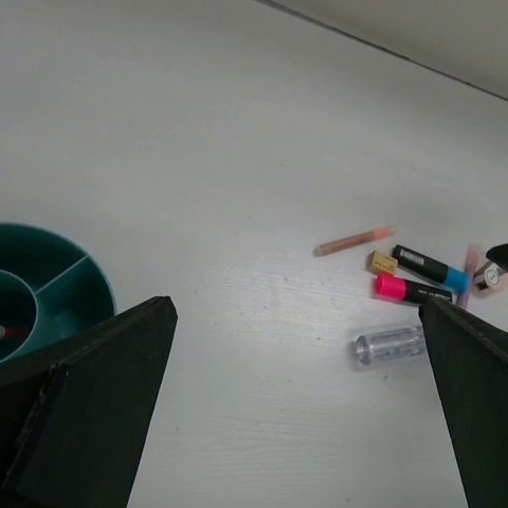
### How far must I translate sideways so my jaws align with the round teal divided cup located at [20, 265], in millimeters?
It's 222 millimeters left.

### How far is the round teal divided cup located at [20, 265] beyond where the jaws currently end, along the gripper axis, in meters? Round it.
The round teal divided cup located at [20, 265] is 0.12 meters ahead.

